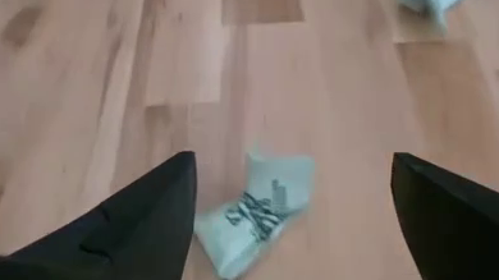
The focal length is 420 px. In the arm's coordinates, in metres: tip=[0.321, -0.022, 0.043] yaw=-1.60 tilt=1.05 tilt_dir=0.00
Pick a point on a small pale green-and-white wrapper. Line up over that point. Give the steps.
Small pale green-and-white wrapper: at (237, 230)
Going straight down, the gripper lands at: (298, 242)
Offset right in the image: about -0.022 m
Offset up in the image: about 0.002 m
Image right, in the arm's axes = (cos(yaw), sin(yaw)) = (cos(-1.60), sin(-1.60)) = (-0.029, -1.000)
Image up, in the arm's axes = (-sin(yaw), cos(yaw)) = (1.000, -0.029)
Move = offset right * image right + offset up * image up = -0.022 * (-0.029, -1.000) + 0.002 * (1.000, -0.029) = (0.003, 0.022) m
Target = tip + move = (0.321, -0.022) + (0.003, 0.022) = (0.324, 0.000) m
Length of the move = sqrt(0.003^2 + 0.022^2) = 0.022 m
Lined up to begin with (within 0.02 m)? 0.022 >= 0.02, so no
